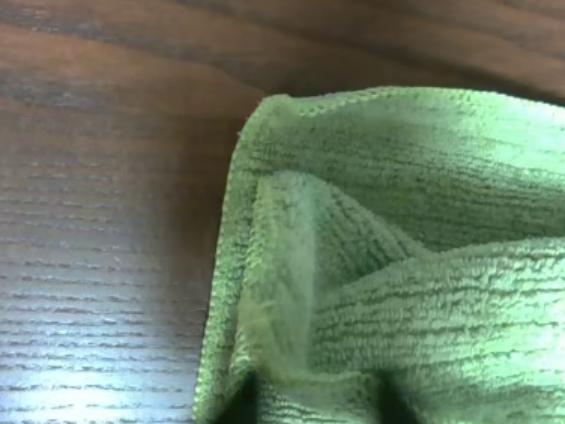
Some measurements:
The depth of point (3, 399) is 0.136 m.
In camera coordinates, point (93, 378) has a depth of 0.139 m.
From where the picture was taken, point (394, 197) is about 0.145 m away.
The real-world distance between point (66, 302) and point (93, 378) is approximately 0.023 m.
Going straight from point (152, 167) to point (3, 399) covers 0.074 m.
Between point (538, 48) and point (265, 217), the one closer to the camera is point (265, 217).
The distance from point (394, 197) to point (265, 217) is 0.041 m.
